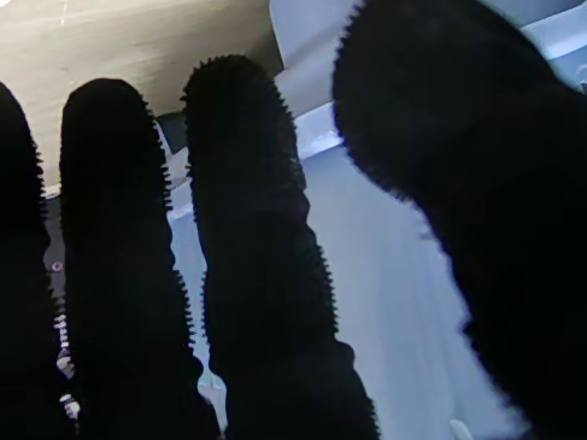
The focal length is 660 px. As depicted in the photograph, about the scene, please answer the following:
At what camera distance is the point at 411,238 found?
0.23 meters

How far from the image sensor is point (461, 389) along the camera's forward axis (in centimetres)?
22.1

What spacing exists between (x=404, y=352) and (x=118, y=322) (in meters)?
0.15

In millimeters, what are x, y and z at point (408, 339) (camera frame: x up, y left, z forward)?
(-38, -34, 230)

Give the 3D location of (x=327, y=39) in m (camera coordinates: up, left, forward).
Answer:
(0.066, -0.011, 0.248)

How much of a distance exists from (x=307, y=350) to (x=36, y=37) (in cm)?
15.5

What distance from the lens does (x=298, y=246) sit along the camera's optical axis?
0.355ft

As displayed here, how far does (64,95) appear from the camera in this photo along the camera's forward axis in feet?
0.90

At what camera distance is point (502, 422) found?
0.22 metres

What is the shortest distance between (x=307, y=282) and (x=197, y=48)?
21.1cm

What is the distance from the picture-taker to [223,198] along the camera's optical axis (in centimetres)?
10.7

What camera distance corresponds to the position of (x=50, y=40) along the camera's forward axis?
0.693 ft

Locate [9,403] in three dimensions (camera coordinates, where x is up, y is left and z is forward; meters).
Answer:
(-0.025, 0.038, 0.084)

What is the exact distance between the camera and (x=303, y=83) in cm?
24.8

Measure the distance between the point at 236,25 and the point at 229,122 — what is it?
0.19 metres

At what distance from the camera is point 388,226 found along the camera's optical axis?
237 millimetres
